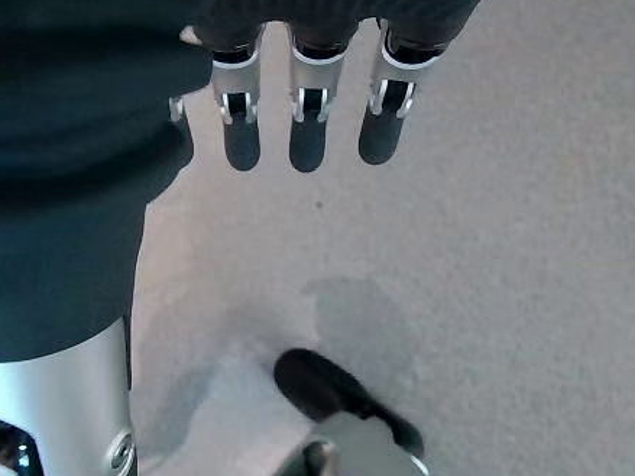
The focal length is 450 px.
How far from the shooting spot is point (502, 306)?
0.550 m

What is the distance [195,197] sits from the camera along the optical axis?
609mm

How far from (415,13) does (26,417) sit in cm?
11.8

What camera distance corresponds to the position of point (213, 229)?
0.599m

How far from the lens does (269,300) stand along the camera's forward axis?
57.4 cm

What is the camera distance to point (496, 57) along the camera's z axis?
0.614 meters

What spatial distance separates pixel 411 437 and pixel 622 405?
0.748 feet

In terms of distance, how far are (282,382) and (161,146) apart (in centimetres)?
49.1

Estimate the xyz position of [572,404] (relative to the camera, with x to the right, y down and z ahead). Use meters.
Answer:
(0.271, 0.180, 0.524)

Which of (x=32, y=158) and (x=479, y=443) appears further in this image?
(x=479, y=443)

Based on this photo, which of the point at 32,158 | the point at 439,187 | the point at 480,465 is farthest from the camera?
the point at 439,187

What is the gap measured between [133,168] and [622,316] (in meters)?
0.598

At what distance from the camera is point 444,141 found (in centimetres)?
59.6

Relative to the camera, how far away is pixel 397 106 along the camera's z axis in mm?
176

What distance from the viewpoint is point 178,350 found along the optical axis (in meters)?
0.576

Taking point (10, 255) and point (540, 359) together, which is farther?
point (540, 359)

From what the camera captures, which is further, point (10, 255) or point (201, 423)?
point (201, 423)

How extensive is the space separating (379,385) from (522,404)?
152 mm

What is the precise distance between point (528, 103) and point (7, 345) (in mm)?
633

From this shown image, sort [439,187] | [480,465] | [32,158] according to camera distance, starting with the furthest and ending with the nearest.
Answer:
1. [439,187]
2. [480,465]
3. [32,158]

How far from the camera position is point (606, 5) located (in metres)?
0.621

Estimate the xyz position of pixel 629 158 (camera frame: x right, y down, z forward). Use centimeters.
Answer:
(35.3, -9.0, 57.5)

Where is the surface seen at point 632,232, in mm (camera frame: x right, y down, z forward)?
(347, -5, 557)
